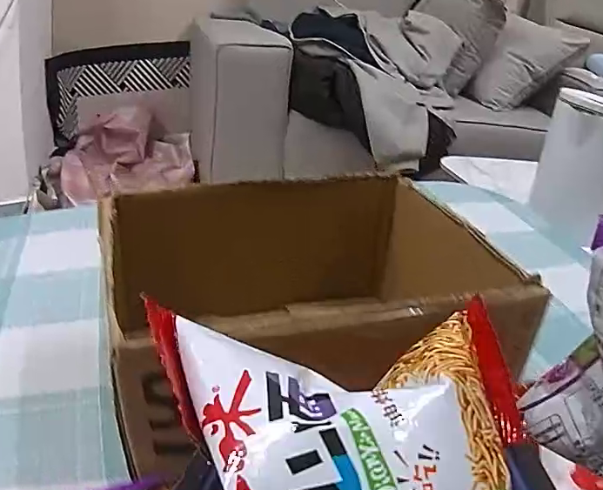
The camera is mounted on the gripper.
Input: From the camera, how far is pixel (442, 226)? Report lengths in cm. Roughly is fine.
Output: 31 cm
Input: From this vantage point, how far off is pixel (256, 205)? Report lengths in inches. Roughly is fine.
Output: 13 in
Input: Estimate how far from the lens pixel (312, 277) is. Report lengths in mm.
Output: 376 mm
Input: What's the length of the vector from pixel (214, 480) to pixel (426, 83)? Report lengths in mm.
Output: 1572 mm
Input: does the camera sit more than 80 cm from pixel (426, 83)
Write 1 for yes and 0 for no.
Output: 1
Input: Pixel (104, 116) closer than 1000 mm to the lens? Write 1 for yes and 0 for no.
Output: 0
